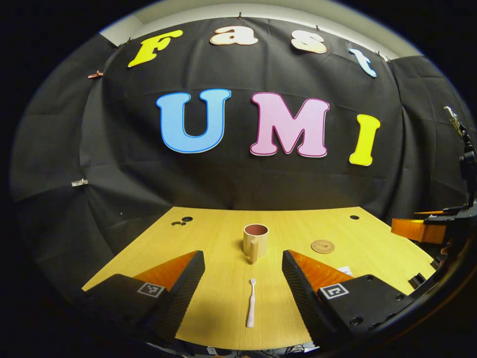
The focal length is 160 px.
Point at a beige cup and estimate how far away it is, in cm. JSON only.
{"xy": [256, 241], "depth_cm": 39.3}
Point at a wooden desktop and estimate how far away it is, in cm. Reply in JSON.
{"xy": [221, 233], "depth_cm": 57.0}
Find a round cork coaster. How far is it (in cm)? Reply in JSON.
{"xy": [322, 246], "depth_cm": 46.8}
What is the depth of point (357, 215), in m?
0.693
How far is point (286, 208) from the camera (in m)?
0.767
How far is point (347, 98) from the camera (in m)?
0.538
